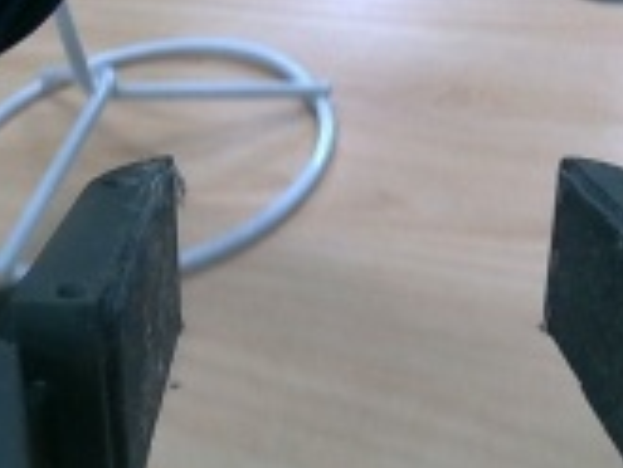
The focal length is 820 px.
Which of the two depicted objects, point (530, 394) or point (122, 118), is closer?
point (530, 394)

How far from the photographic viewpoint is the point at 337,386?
0.20 m

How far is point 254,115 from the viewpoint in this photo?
290mm

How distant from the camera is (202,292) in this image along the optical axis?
22.9cm

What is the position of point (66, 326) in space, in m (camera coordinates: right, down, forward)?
(-0.021, 0.008, 0.070)

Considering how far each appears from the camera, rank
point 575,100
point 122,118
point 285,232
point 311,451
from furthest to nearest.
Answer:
point 122,118
point 575,100
point 285,232
point 311,451

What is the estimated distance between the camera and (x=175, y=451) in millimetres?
192

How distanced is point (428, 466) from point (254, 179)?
115 millimetres

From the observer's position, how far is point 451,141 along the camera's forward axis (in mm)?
266

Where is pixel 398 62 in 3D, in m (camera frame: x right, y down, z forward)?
(0.033, -0.065, 0.307)

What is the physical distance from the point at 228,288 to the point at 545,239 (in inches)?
3.49

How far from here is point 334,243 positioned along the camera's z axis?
0.24 metres

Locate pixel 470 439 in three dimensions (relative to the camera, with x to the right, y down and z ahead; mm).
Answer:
(35, 45, 185)

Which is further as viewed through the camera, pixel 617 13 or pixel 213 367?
pixel 617 13

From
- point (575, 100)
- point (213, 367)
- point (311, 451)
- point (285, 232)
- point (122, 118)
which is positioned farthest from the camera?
point (122, 118)

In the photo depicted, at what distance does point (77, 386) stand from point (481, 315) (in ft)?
0.50

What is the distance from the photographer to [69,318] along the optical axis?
0.07 m

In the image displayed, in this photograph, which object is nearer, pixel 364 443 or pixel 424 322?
pixel 364 443

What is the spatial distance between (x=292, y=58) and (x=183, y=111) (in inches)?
1.99

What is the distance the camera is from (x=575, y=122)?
26.6cm

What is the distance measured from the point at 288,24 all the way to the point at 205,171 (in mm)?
101

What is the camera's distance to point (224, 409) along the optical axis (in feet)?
0.65
